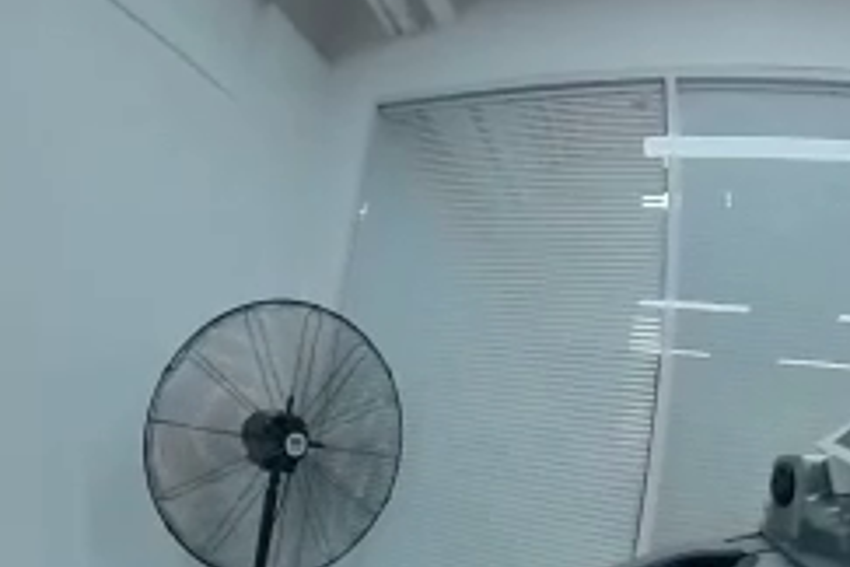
Q1. Can you estimate how wide the fan at (274, 425) actually is, in meters?
A1. Around 0.79 meters, I'd say.

